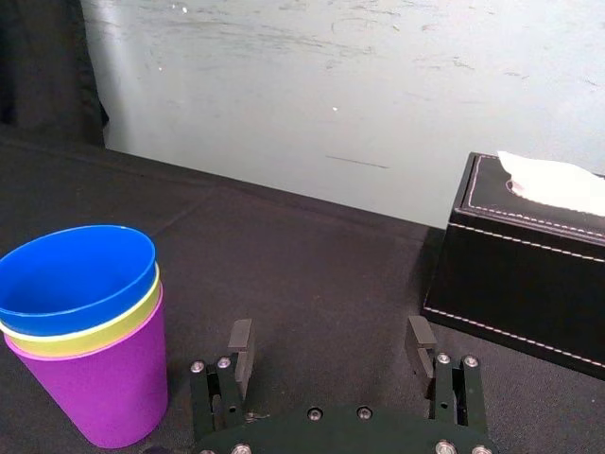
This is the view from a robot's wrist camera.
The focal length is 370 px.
* **camera-to-spot at x=308, y=66 distance (millimeters):** 646
* **camera range to the spot at x=165, y=309 (millimeters):** 281
* **spatial distance the spot at x=225, y=318 to the spot at x=308, y=66 (millimeters):** 515
* **spatial distance the spot at x=26, y=410 to the spot at x=56, y=176 (millimeters):** 353
* **depth to the spot at x=56, y=176 (millimeters):** 470
* **the spot at x=38, y=369 camera depth (millimeters):** 146
